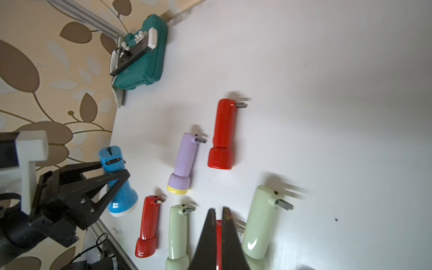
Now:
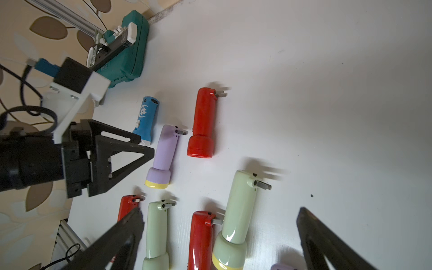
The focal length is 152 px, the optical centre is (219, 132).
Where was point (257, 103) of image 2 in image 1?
[279, 118]
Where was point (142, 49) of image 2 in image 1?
[161, 53]
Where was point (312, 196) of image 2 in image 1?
[336, 219]
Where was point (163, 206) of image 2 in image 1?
[183, 210]
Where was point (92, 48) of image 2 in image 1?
[114, 51]
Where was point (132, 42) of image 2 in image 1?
[153, 47]
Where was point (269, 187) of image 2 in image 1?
[291, 207]
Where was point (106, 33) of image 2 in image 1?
[127, 36]
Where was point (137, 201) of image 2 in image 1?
[158, 202]
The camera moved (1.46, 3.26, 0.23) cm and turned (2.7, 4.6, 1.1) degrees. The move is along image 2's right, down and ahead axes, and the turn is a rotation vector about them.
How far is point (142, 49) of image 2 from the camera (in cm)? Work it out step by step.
In image 1: (161, 53)
Lens distortion: small, but non-square pixels can throw off triangulation
Estimated depth ~ 46.7 cm
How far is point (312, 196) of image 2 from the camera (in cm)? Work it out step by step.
In image 1: (336, 219)
Lens distortion: small, but non-square pixels can throw off triangulation
Estimated depth ~ 19.3 cm
